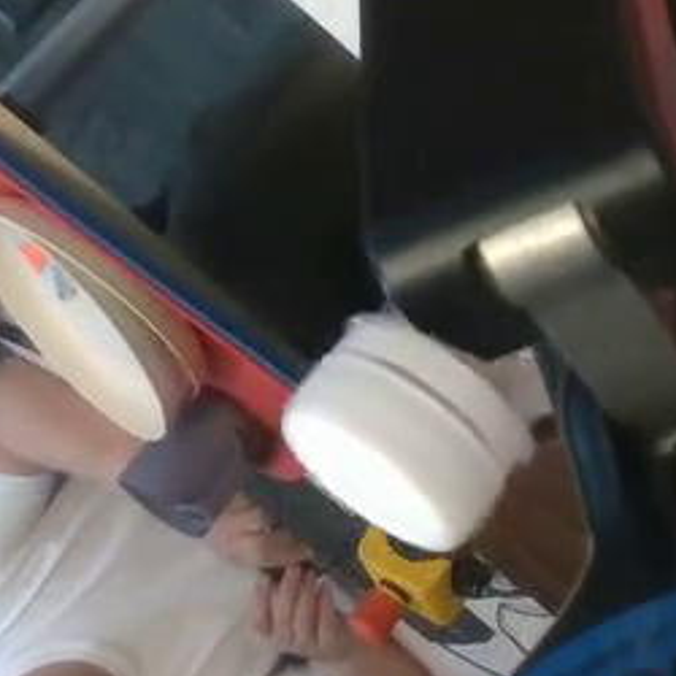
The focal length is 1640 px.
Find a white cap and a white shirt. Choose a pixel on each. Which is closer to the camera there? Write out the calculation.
White cap: pixel (393, 425), depth ≈ 22.5 cm
White shirt: pixel (39, 574), depth ≈ 176.7 cm
Compare the depths: 22.5 < 176.7
Closer: white cap
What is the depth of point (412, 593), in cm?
130.8
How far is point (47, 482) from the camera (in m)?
1.775
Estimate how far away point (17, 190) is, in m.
1.191
